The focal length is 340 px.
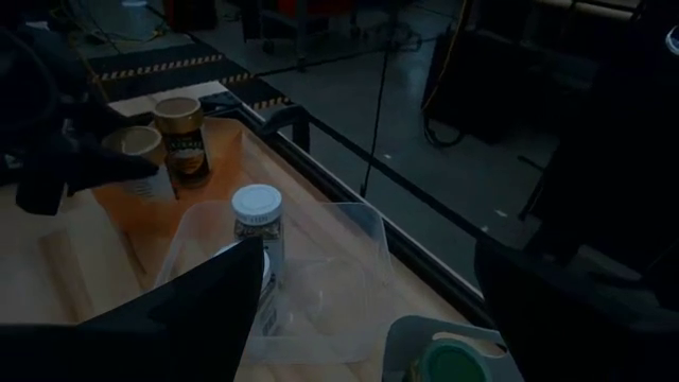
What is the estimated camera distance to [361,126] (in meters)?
2.343

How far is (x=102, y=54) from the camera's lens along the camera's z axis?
2924mm

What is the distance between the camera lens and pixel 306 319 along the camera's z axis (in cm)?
34.7

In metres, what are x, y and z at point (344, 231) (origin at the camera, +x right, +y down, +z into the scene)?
(0.002, 0.049, 0.438)

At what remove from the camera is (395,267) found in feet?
1.328

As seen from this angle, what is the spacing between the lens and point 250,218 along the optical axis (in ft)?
0.989

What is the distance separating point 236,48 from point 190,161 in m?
3.254

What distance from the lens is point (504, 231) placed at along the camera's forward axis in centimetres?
167.0

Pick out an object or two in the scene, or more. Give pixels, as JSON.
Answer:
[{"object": "clear tray", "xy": [349, 231]}]

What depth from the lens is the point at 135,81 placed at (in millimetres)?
2600

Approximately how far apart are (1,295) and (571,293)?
0.481 m

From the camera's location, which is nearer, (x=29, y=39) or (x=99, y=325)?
(x=99, y=325)

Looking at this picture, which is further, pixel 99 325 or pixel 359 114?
pixel 359 114

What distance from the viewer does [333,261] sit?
0.406 m

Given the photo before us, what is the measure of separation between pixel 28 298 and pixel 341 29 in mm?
3752

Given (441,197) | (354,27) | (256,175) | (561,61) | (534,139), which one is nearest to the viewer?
(256,175)

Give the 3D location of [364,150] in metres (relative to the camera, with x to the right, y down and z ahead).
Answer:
(0.135, -0.264, 2.118)

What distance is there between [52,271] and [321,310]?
294 mm
